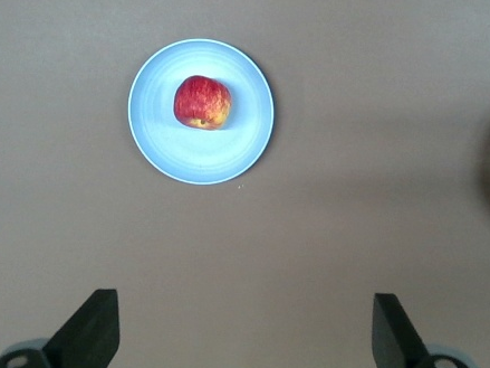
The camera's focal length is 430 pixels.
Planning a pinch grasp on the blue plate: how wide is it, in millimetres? 198
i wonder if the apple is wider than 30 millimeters Yes.
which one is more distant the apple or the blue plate blue plate
